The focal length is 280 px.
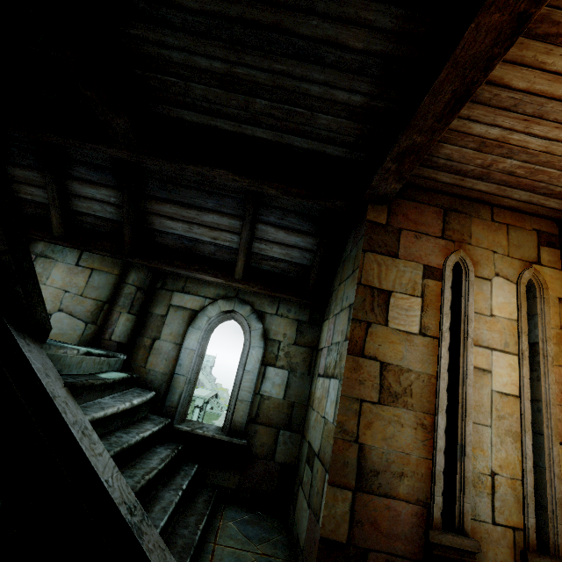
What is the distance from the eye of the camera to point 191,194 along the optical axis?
4293 millimetres

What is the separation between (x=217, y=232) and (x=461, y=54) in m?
3.55

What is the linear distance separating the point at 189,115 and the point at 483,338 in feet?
14.5

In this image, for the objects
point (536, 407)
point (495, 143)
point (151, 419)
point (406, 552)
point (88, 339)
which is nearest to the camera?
point (406, 552)

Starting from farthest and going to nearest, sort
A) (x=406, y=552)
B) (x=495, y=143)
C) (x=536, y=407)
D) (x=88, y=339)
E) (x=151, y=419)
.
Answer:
(x=88, y=339) → (x=151, y=419) → (x=536, y=407) → (x=495, y=143) → (x=406, y=552)

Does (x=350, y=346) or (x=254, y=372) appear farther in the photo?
(x=254, y=372)

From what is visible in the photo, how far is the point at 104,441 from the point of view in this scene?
284 cm

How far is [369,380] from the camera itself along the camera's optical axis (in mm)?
3037

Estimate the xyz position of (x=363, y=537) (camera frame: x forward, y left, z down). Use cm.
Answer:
(263, -77, 240)

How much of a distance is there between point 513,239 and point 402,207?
1.50 m

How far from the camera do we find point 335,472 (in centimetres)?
276

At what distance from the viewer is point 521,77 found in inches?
91.2

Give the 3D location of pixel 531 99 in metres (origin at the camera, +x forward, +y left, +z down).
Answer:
(2.46, -2.19, -1.58)

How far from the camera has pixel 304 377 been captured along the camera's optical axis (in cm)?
470

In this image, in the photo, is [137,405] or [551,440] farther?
[137,405]

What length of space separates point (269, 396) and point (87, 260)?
3.79 metres

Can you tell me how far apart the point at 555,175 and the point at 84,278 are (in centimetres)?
657

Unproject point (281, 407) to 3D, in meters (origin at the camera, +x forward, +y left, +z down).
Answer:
(4.54, -0.01, 2.04)

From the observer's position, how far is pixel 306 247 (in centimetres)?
452

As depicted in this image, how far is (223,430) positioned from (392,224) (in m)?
4.00

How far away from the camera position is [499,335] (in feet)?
10.8

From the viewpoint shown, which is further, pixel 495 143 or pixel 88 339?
pixel 88 339

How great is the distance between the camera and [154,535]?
7.72ft
